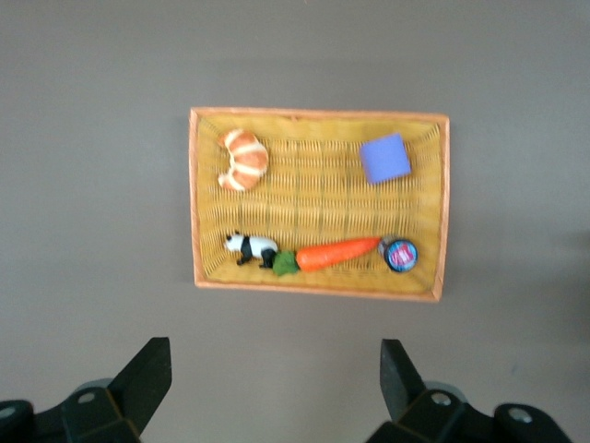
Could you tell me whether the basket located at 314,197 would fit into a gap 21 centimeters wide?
no
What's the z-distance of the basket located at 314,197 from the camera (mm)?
approx. 603 millimeters
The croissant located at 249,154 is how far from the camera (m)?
approx. 0.553 meters
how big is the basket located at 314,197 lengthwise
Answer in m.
approx. 0.395 meters
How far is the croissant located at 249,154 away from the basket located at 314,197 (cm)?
approx. 13.1 centimeters
